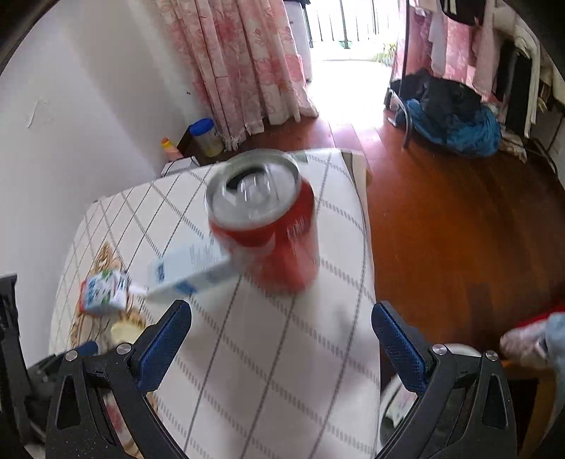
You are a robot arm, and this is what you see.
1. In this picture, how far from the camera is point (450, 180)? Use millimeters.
Roughly 701 millimeters from the viewpoint.
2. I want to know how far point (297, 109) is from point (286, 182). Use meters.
Around 1.118 meters.
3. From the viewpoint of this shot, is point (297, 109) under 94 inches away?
yes
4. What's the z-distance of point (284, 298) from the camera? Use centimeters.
Maybe 18.6 centimeters.
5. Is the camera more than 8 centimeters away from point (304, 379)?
yes
